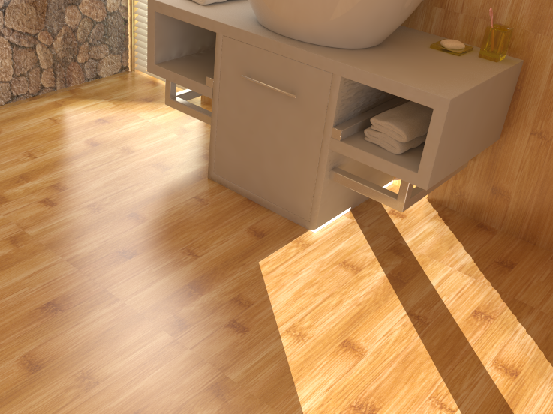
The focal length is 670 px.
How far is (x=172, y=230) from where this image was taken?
2088 mm

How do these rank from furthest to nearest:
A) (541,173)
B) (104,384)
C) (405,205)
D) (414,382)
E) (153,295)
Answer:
(541,173)
(405,205)
(153,295)
(414,382)
(104,384)

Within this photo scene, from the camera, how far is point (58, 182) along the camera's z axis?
7.43ft

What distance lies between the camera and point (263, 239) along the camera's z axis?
2101 millimetres

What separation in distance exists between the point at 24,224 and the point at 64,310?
0.44m

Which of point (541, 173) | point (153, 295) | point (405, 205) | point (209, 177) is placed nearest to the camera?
point (153, 295)

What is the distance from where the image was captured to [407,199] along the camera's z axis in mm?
1950

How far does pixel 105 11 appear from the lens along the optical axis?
294 cm

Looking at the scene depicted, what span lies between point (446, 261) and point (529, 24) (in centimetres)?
75

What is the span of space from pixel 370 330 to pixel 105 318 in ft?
2.30

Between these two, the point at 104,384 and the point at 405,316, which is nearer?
the point at 104,384

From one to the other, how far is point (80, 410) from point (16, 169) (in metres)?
1.15

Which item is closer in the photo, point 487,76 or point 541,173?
point 487,76

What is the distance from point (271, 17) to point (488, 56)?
25.9 inches

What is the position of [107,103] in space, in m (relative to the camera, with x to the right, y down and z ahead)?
(-0.74, -0.45, 2.88)

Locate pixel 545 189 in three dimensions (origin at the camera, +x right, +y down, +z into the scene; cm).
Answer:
(85, -6, 216)

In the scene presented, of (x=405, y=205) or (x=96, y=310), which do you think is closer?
(x=96, y=310)

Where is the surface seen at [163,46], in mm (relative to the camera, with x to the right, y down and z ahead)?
(-406, -574, 2369)

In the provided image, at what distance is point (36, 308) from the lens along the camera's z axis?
171 cm

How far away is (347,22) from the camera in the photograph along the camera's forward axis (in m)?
1.89

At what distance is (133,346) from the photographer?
64.3 inches

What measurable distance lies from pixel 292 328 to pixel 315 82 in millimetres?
713

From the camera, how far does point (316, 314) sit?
1.82 m
